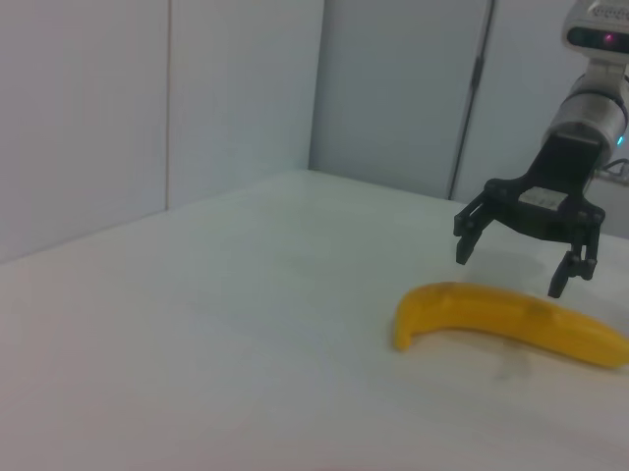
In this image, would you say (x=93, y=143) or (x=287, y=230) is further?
(x=287, y=230)

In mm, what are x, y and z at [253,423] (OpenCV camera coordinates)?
(-35, 118, 383)

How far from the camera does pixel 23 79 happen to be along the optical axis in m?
0.537

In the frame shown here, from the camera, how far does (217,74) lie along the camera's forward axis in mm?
808

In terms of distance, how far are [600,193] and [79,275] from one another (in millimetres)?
800

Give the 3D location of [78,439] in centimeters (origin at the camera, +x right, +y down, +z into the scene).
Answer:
(-13.4, 11.8, 35.4)

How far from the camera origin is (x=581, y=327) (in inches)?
19.46

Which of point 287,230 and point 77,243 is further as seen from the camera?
point 287,230

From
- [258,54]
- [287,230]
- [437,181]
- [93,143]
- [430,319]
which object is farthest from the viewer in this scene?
[437,181]

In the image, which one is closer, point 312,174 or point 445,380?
point 445,380

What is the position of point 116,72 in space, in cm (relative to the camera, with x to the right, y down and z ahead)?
(-20.2, -17.6, 63.8)

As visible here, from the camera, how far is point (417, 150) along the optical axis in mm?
1067

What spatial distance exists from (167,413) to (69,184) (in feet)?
1.070

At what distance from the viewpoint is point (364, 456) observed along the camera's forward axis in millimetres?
363

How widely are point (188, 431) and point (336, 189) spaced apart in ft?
2.161

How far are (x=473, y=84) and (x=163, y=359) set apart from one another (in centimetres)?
74.9

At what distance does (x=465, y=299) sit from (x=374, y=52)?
660mm

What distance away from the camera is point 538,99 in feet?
3.118

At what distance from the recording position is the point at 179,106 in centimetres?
75.0

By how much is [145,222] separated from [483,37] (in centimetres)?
61.1

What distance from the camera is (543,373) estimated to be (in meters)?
0.482

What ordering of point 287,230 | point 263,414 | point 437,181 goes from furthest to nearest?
point 437,181 → point 287,230 → point 263,414

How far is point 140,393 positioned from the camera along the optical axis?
40.1 centimetres
